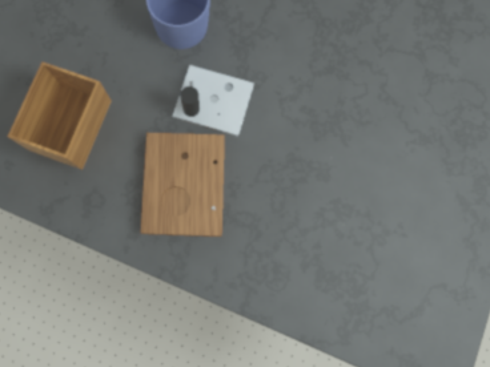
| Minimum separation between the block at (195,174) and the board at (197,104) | 7 mm |
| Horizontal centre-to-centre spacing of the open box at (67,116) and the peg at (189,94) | 174 mm |
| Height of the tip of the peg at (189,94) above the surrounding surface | 61 mm |
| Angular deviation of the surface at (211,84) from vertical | 90 degrees |
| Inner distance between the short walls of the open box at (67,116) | 101 mm |
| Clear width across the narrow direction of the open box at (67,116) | 75 mm |
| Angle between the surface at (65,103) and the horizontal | 0 degrees |
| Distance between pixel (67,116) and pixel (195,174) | 204 mm |
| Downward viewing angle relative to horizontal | 80 degrees |
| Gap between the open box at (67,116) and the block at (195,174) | 70 mm |
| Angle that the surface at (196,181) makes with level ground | 0 degrees |
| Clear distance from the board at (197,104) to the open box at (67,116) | 93 mm |
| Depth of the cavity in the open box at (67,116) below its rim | 77 mm |
